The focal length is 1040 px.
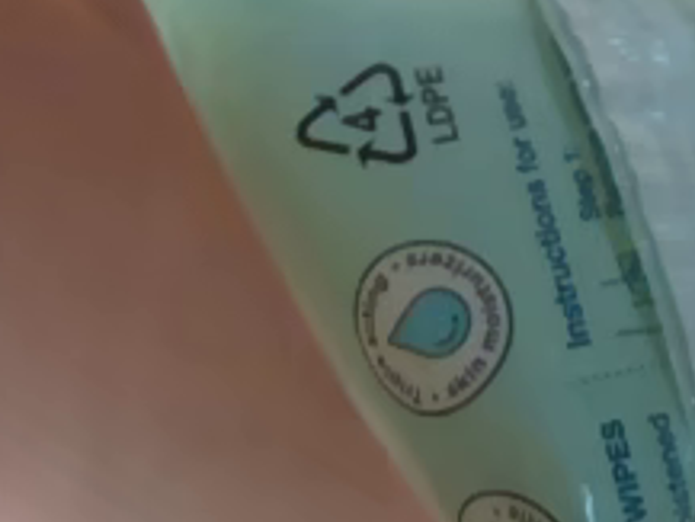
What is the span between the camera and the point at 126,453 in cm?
30.9

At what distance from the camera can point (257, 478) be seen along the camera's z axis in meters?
0.313

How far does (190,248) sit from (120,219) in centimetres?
2.0

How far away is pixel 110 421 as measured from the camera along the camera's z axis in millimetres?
309

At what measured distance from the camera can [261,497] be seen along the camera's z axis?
1.026 feet

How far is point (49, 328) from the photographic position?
0.308m

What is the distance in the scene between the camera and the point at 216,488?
0.311 metres

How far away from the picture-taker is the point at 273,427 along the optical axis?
0.314 metres

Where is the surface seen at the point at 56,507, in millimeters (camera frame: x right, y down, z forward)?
(-77, 68, 306)

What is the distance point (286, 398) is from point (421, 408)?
0.229 metres

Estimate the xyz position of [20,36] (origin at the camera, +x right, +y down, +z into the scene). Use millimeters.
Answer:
(-85, -60, 310)

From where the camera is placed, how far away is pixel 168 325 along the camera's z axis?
0.311m

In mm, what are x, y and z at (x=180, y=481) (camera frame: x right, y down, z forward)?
(-45, 63, 311)

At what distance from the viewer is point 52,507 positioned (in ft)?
1.006

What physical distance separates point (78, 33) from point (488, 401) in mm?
251
